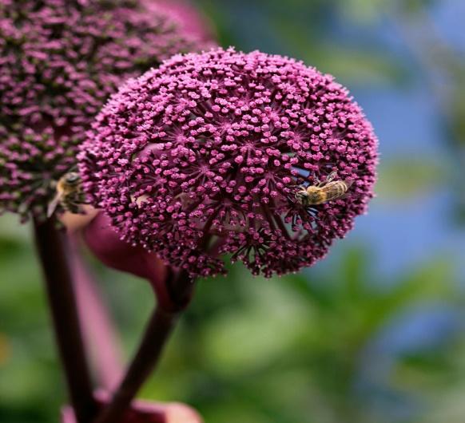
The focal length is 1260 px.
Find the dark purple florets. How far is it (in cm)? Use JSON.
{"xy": [228, 161], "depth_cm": 30.0}
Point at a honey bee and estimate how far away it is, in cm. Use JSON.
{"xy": [323, 191], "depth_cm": 30.3}
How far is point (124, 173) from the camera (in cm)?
31.6
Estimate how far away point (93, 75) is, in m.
0.382
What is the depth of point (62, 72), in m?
0.381
